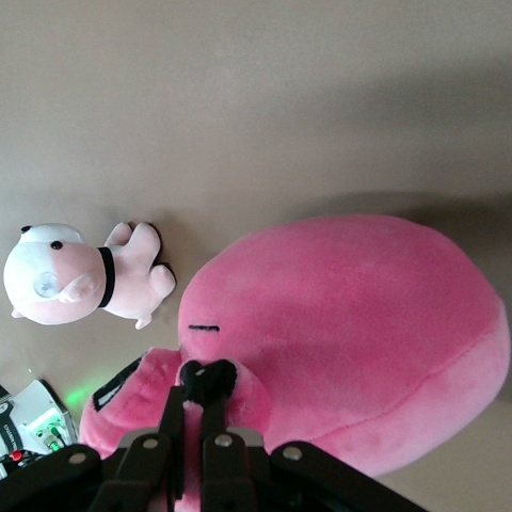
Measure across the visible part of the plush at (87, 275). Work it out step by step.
Actual size ≈ 18.7 cm
Opposite edges: (3, 275), (173, 275)
Apparent size = 173 − 3 = 170 px
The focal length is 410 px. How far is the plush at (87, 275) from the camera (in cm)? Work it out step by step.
Distance = focal length × actual size / apparent size = 410 × 18.7 / 170 = 45.1 cm
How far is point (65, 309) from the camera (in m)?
0.430
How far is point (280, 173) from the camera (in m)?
0.359
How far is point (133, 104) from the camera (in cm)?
45.4
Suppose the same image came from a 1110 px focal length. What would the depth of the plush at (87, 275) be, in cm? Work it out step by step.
Distance = focal length × actual size / apparent size = 1110 × 18.7 / 170 = 122.1 cm
